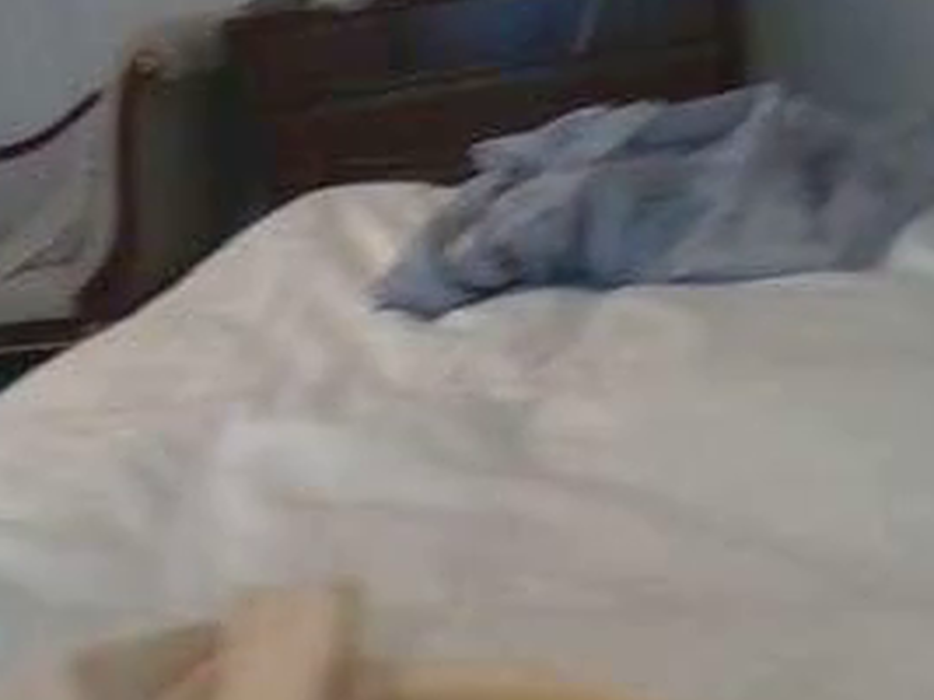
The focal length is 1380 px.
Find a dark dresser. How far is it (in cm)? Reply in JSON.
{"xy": [383, 92], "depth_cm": 316.8}
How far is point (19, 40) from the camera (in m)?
3.899
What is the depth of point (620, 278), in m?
1.134
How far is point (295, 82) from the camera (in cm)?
321.5
